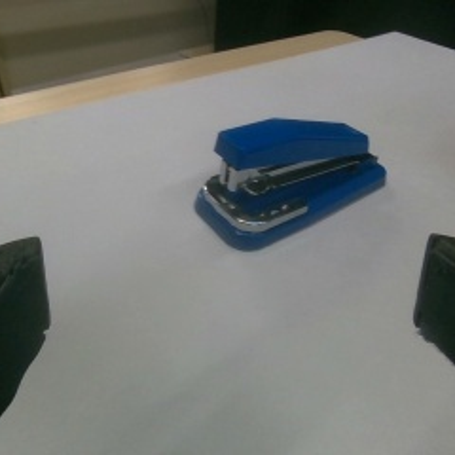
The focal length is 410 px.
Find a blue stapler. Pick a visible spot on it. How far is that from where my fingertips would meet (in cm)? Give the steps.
Where the fingertips would meet: at (225, 255), depth ≈ 11.4 cm
Blue stapler: at (300, 165), depth ≈ 25.2 cm
Forward = object depth - fingertip depth = 25.2 - 11.4 = 13.8 cm
Right of the fingertips ≈ 5.8 cm
Down from the fingertips ≈ -4.5 cm
Distance = √(forward² + right² + down²) = √(13.8² + 5.8² + (-4.5)²) = 15.6 cm
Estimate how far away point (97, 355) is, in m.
0.184
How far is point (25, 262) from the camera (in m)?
0.081
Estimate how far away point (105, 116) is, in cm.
35.2
